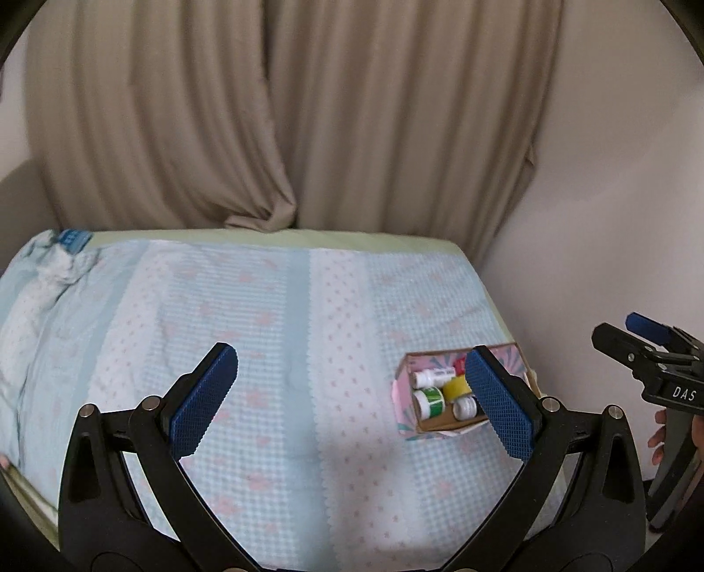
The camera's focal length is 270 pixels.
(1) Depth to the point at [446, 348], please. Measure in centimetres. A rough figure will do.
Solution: Maybe 65 centimetres.
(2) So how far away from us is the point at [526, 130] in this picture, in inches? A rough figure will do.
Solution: Approximately 28 inches.
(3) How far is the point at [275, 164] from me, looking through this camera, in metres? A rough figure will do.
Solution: I'd estimate 0.74 metres.
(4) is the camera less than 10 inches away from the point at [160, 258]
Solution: no
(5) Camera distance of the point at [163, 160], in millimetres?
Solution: Estimated at 723 millimetres.
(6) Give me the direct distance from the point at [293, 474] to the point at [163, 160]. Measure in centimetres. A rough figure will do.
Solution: The distance is about 100 centimetres.
